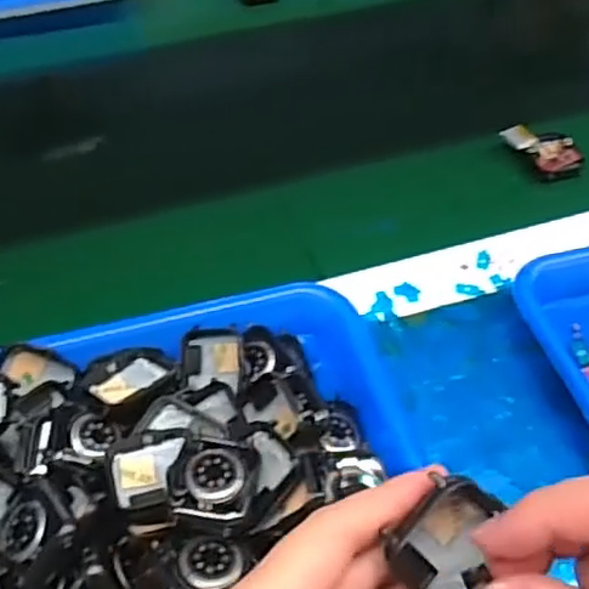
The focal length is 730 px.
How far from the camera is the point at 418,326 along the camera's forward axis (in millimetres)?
438

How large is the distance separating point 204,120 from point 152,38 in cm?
33.5

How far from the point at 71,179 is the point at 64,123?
9.4 cm

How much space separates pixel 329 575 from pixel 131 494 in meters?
0.14

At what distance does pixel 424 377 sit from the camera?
41.1 centimetres

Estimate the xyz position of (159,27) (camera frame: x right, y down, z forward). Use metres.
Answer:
(-0.145, -0.287, 0.773)

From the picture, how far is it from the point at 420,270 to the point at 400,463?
14.2cm

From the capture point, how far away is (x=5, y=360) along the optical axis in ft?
1.22

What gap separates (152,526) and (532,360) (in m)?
0.24

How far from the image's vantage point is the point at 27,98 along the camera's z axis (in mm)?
1020

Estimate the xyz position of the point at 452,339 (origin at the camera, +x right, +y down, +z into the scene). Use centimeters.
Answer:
(9.2, 2.6, 43.4)

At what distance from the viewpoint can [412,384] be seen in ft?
1.33

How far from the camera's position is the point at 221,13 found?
30.41 inches

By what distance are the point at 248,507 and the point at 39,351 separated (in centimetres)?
14.5

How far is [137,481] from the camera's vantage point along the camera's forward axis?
0.33 m

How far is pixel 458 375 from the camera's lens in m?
0.42

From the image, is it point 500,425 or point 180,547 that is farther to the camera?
point 500,425

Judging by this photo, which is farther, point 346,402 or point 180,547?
point 346,402

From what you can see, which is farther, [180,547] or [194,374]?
[194,374]

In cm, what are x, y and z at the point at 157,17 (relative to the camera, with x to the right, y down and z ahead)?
(-14.6, -29.4, 76.4)

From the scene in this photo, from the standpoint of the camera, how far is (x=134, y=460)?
1.108 ft
